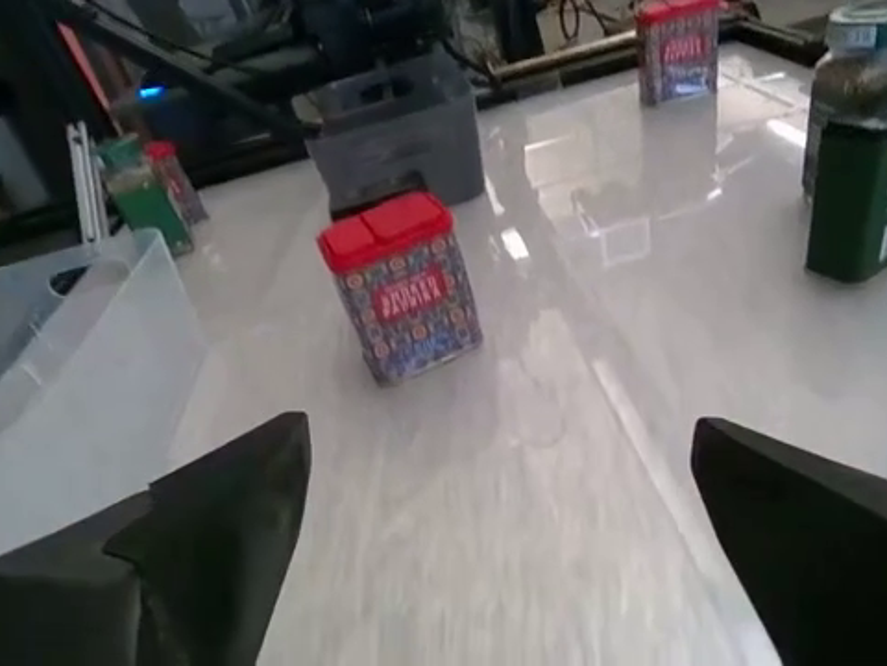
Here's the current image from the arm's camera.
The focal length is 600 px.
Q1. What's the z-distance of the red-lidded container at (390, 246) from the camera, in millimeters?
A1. Approximately 298 millimeters.

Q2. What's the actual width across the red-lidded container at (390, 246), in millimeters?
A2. Just about 66 millimeters.

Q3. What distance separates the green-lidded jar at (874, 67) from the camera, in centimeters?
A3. Maybe 32.2 centimeters.

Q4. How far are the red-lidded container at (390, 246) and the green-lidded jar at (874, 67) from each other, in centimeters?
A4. Approximately 28.0 centimeters.

